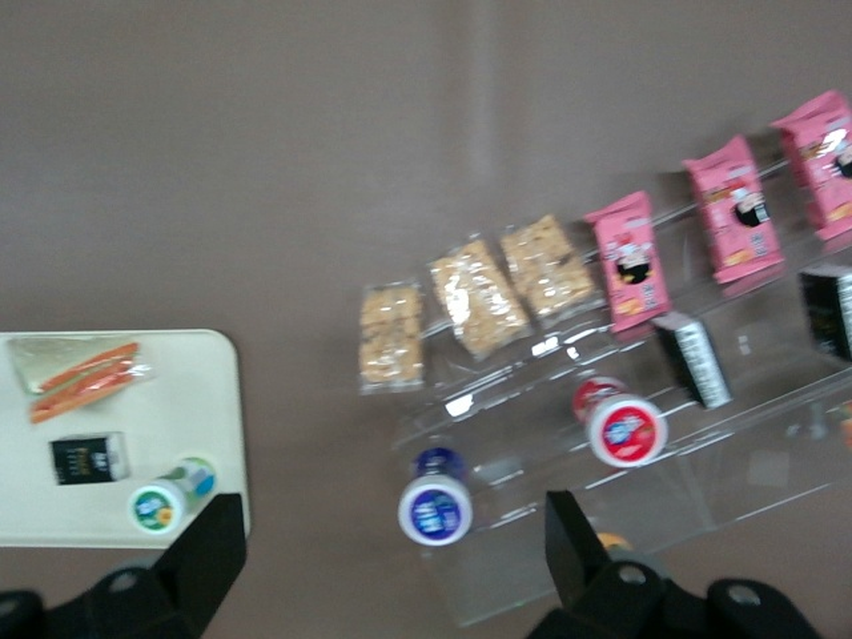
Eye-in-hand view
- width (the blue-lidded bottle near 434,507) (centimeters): 5.3
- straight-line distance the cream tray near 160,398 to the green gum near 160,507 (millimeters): 131
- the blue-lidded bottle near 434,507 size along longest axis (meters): 0.088
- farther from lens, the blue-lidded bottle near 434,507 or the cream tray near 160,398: cream tray
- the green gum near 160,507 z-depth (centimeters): 52.1
